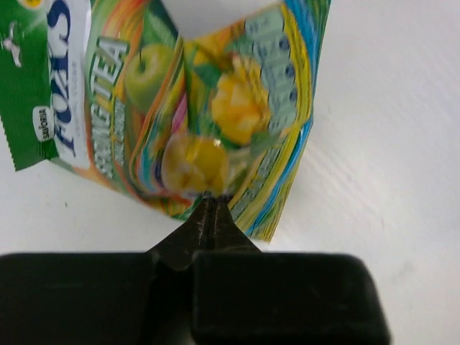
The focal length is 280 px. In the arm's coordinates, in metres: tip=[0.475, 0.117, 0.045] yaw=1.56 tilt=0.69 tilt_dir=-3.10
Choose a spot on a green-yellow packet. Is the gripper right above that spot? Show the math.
Green-yellow packet: pixel (167, 118)
Spot straight below the gripper: (218, 195)
Error right in the picture ≈ -0.018 m
Error up in the picture ≈ 0.046 m
Picture right, in the arm's axes = (cos(yaw), sin(yaw)) = (cos(1.56), sin(1.56)) = (0.011, 1.000)
Picture up, in the arm's axes = (-sin(yaw), cos(yaw)) = (-1.000, 0.011)
Move = error right * picture right + error up * picture up = -0.018 * (0.011, 1.000) + 0.046 * (-1.000, 0.011) = (-0.046, -0.017) m
Goal = tip + move = (0.475, 0.117) + (-0.046, -0.017) = (0.429, 0.100) m
Length of the move = sqrt((-0.046)^2 + (-0.017)^2) = 0.049 m
Lined up (within 0.02 m)? 0.049 >= 0.02, so no
